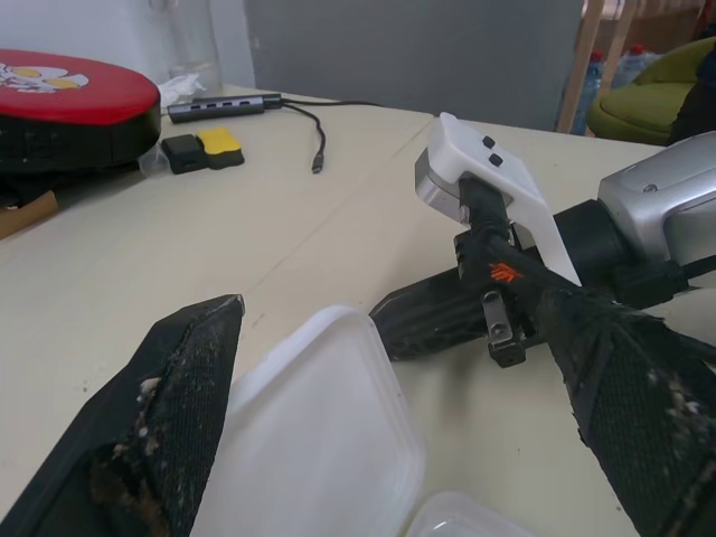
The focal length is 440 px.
<question>What's the camera depth reading for the white lid seen at 323,425?</question>
<answer>0.139m</answer>
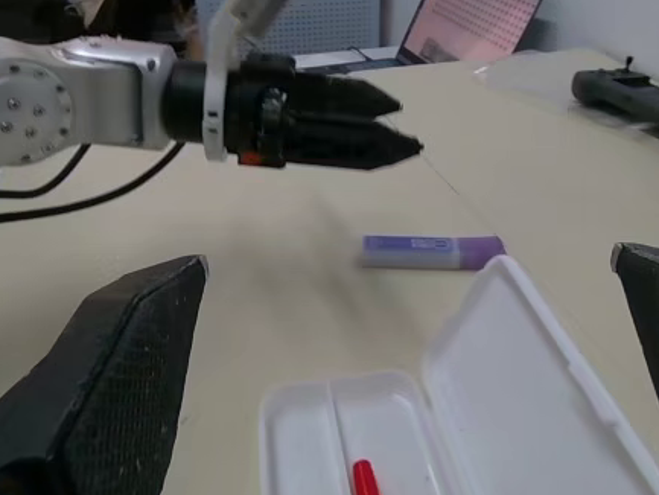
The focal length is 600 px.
<question>What's the camera depth reading for the open case seen at 484,453?</question>
<answer>0.276m</answer>
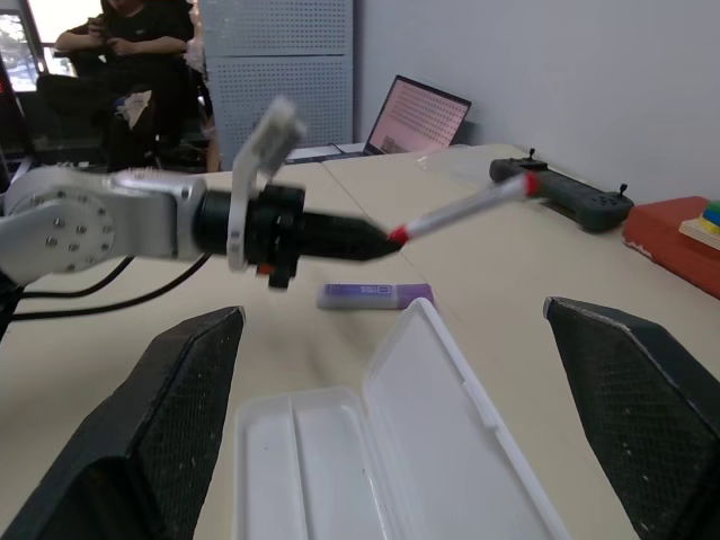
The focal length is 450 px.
<question>What's the camera depth reading for the spot at 117,397?</question>
<answer>0.063m</answer>
